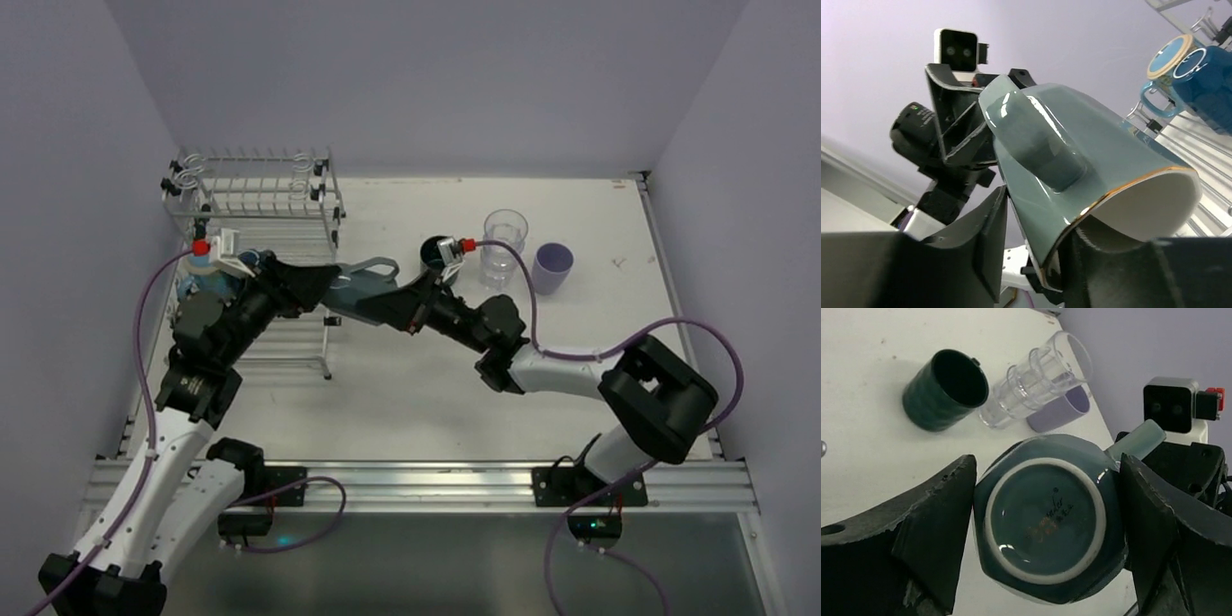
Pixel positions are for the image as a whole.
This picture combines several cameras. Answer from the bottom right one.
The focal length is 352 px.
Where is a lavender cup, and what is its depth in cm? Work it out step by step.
Pixel: (1059, 411)
Opposite edges: (1032, 429), (1088, 395)
Size in the image = √((1088 − 1032)² + (429 − 395)²) = 66 px
True size ≈ 12.2 cm
Depth = focal length × true size / size in the image = 352 × 12.2 / 66 = 65.1 cm
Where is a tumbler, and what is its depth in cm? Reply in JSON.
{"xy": [1033, 384], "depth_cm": 50.7}
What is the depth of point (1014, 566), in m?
0.11
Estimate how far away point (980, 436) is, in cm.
55.5
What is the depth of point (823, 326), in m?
0.44
